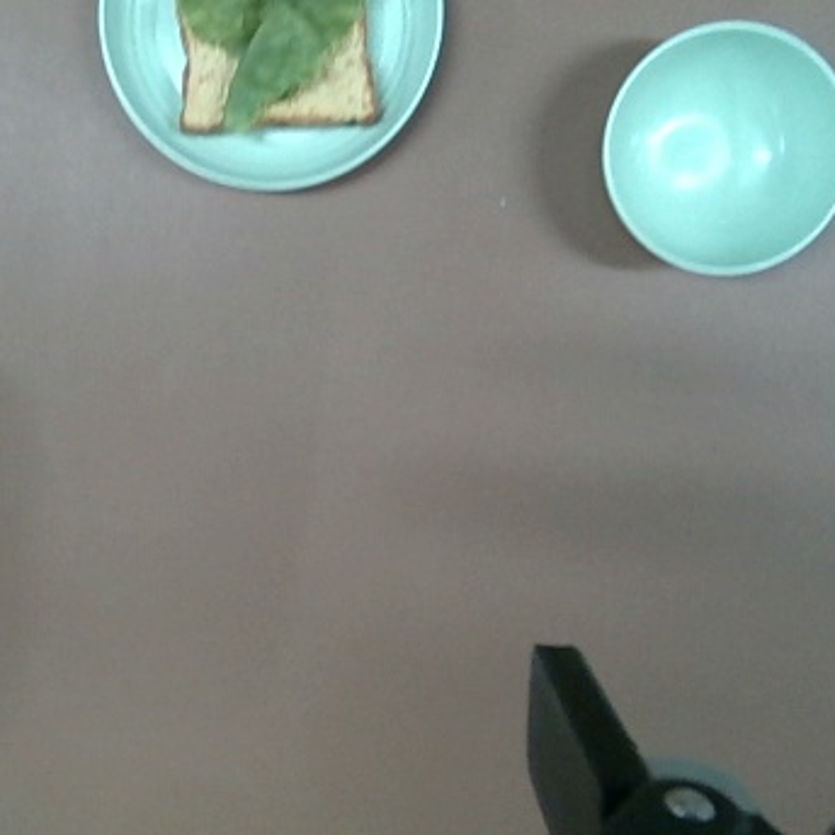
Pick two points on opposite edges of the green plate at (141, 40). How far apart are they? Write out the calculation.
Actual size ≈ 19.9 cm
Edge pixels: (100, 12), (442, 12)
Size in the image = 442 - 100 = 342 px
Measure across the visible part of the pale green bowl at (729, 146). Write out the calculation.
Actual size ≈ 13.7 cm
Edge pixels: (729, 23), (729, 275)
Size in the image = 275 - 23 = 252 px
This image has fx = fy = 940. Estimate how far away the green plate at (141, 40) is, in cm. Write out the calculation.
Depth = focal length · actual size / size in the image = 940 · 19.9 / 342 = 54.7 cm
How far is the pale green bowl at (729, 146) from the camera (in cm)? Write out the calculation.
Depth = focal length · actual size / size in the image = 940 · 13.7 / 252 = 51.1 cm
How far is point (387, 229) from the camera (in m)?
0.57
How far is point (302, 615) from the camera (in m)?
0.60
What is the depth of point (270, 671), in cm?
60.6
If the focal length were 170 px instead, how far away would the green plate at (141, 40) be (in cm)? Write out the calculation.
Depth = focal length · actual size / size in the image = 170 · 19.9 / 342 = 9.9 cm
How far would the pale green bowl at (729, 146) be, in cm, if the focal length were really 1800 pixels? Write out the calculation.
Depth = focal length · actual size / size in the image = 1800 · 13.7 / 252 = 97.9 cm
